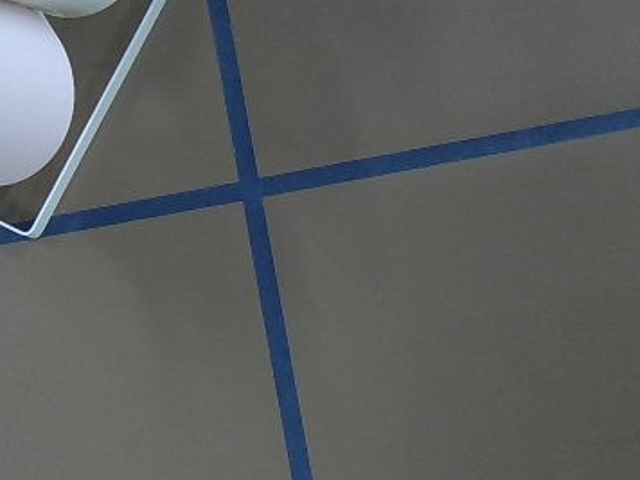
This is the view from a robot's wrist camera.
The point at column 139, row 473 has a depth from the camera of 0.406 metres.
Seen from the camera, the point at column 214, row 243 lies at a depth of 0.420 metres.
The range from the camera to the point at column 166, row 387 is 0.411 metres.
Relative to the camera, the point at column 292, row 31 sits at a depth of 0.434 metres.
The estimated depth of the point at column 141, row 204 from the camera is 0.421 metres.
